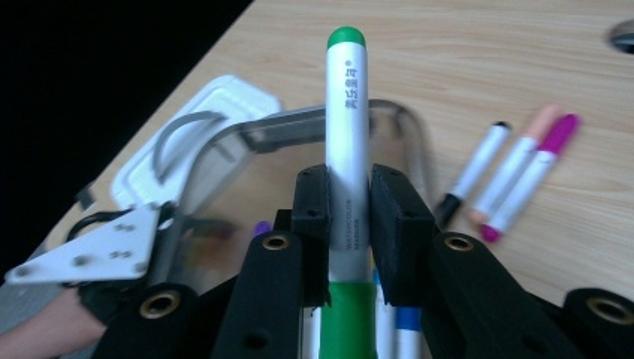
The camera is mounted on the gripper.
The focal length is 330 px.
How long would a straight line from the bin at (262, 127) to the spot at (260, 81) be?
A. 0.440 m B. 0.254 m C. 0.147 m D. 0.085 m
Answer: B. 0.254 m
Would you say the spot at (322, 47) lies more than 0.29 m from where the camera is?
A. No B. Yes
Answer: B. Yes
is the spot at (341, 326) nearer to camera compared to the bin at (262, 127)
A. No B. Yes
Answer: B. Yes
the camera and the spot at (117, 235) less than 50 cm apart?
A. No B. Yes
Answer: B. Yes
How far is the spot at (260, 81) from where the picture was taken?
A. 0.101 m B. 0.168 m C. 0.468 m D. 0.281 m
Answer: C. 0.468 m
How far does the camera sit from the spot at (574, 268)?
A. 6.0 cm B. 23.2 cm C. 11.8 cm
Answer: B. 23.2 cm
